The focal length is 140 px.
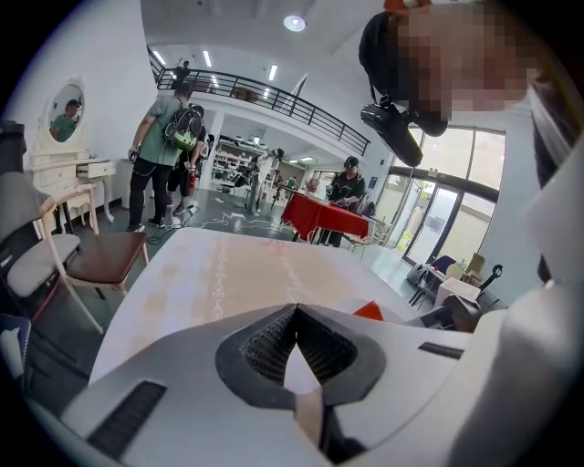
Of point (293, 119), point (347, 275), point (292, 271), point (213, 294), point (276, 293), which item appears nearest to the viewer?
point (213, 294)

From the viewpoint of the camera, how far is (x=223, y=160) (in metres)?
3.751

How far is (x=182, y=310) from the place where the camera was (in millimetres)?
150

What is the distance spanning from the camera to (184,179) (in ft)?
5.199

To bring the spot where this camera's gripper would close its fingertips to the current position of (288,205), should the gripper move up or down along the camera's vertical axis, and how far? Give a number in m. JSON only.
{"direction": "up", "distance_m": 0.452}

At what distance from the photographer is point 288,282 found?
0.291 m

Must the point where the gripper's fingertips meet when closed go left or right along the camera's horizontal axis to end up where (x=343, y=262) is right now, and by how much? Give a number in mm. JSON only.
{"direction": "right", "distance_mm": 166}

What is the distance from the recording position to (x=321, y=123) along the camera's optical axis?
3.954 meters

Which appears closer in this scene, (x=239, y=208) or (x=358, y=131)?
(x=239, y=208)

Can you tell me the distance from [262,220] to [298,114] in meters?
3.931

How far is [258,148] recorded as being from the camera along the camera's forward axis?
379.0cm

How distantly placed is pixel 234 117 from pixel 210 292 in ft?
16.206

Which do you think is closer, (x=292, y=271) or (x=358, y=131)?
(x=292, y=271)

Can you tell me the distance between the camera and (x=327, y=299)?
0.274 metres

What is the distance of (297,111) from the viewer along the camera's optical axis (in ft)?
12.033

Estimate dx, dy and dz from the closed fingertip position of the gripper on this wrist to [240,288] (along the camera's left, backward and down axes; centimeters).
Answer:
(10.5, -12.1, 4.2)

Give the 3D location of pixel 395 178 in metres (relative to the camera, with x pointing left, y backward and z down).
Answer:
(-3.474, -3.900, -1.980)

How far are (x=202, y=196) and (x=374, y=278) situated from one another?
3781 mm

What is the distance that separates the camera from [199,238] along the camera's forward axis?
0.324m

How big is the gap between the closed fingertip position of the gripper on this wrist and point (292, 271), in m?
0.226

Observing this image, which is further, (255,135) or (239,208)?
(255,135)

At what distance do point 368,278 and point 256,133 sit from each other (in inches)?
231.71

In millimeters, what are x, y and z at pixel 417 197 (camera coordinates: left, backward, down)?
(-3808, -3339, -1192)

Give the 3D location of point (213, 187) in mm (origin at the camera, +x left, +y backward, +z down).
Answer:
(2740, -4196, -1665)

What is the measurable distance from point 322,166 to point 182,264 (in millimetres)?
6754

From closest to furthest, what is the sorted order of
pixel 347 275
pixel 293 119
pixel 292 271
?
pixel 292 271, pixel 347 275, pixel 293 119

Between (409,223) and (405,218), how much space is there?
214 mm
